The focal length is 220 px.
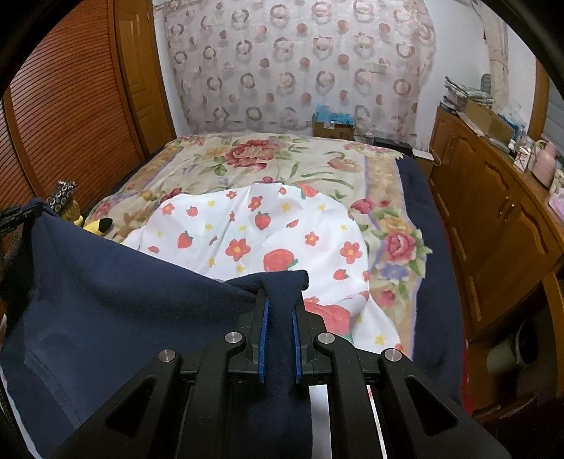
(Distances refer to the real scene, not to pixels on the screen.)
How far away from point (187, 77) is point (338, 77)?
4.272 ft

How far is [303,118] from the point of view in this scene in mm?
1584

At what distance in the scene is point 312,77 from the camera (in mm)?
1310

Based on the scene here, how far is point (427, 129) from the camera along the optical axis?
1300 millimetres

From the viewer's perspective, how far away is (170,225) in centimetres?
56.3

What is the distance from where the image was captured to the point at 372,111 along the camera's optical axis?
135.6 centimetres

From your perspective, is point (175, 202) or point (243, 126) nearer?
point (175, 202)

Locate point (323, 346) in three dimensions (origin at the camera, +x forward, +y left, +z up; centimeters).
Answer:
(7.0, -1.5, -3.7)

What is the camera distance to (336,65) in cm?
118.9

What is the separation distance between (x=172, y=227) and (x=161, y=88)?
1.840 m

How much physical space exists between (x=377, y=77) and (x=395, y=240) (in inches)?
54.40

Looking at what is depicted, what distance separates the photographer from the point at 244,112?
5.390ft

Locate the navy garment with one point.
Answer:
(123, 300)

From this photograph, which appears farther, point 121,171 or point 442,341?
point 121,171

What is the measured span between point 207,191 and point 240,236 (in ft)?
1.070

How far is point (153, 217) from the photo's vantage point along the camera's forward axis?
563 millimetres

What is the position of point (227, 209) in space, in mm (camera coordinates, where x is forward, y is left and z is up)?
(635, 155, 93)

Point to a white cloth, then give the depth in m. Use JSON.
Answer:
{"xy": [263, 229], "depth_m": 0.583}

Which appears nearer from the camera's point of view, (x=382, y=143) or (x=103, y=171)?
(x=103, y=171)
